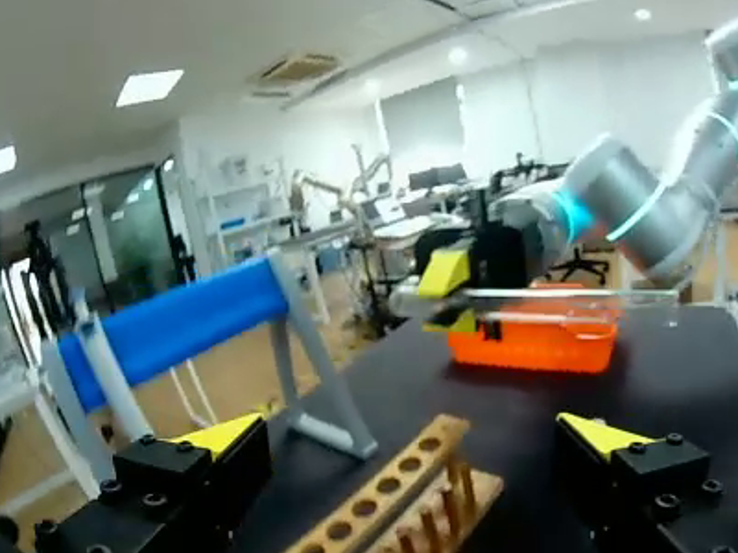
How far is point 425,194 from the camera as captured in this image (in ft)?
19.05

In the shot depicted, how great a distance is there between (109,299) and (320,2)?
4.71 meters

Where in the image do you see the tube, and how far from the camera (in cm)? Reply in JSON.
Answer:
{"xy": [556, 299], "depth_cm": 21.5}

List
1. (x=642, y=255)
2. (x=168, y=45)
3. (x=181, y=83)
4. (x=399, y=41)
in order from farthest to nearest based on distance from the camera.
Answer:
(x=399, y=41)
(x=181, y=83)
(x=168, y=45)
(x=642, y=255)

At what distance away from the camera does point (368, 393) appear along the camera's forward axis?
624mm

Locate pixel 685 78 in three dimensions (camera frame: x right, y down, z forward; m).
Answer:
(3.784, -2.482, 3.158)

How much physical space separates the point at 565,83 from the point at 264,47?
3.72m

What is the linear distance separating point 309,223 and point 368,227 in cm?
310.8

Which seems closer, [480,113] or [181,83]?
[181,83]

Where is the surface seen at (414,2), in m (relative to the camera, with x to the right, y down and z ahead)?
(0.329, -2.390, 2.797)

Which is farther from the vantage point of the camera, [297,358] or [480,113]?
[480,113]

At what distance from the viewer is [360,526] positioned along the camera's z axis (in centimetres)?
25.7

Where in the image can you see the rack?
(380,537)

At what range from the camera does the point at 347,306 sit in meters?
3.76

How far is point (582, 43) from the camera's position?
3.85 meters

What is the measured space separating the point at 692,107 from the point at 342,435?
5.33m

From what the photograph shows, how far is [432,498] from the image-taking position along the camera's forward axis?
1.150 ft

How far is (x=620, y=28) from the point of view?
10.504 ft

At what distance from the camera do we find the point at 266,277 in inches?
17.43
